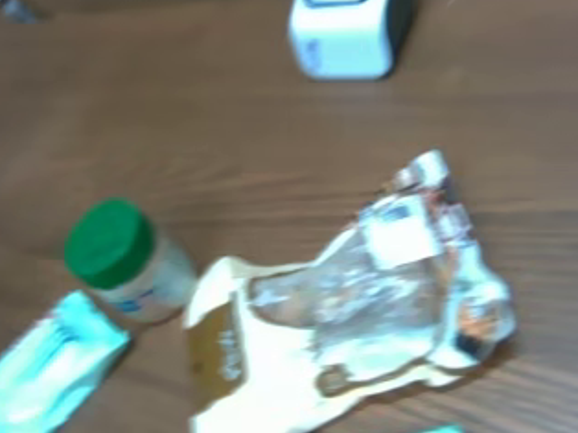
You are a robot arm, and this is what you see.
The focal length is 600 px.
Width across the jar, please. Use cm.
Answer: 6.4 centimeters
Along its longest axis, how long is the jar? Use cm.
Answer: 10.1 centimeters
